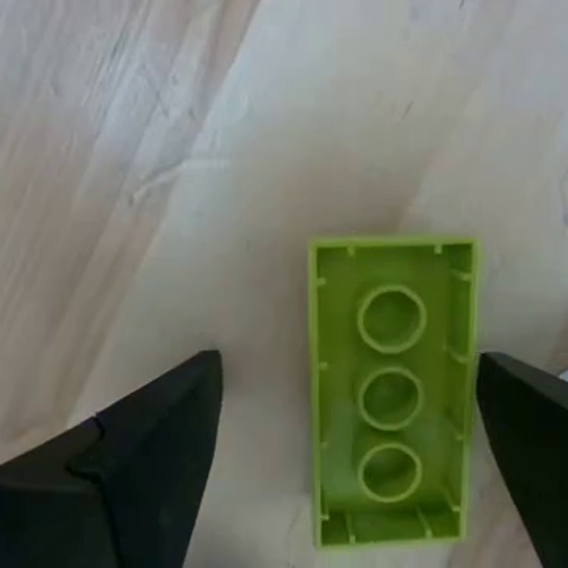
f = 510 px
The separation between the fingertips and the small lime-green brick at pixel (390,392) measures 0.013 metres.
